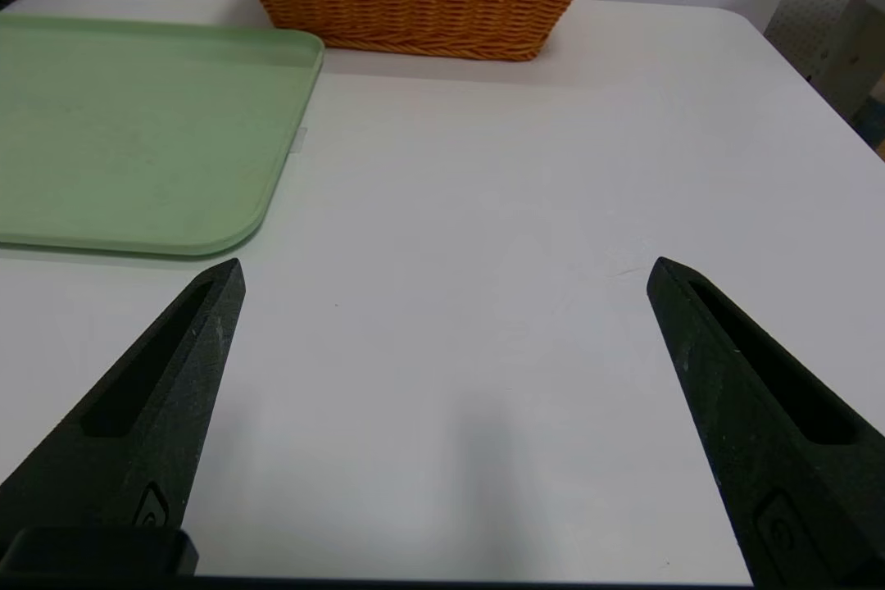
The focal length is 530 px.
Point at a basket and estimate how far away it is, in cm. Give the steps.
Location: (479, 29)
Edge pixels: (300, 30), (551, 30)
Size in the image = 551 - 300 = 251 px
Actual size ~ 20.4 cm
Distance = focal length * actual size / size in the image = 530 * 20.4 / 251 = 43.1 cm
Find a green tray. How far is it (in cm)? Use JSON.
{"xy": [75, 133], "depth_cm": 34.6}
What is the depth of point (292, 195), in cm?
31.5
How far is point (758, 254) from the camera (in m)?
0.294
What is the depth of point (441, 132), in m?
0.367
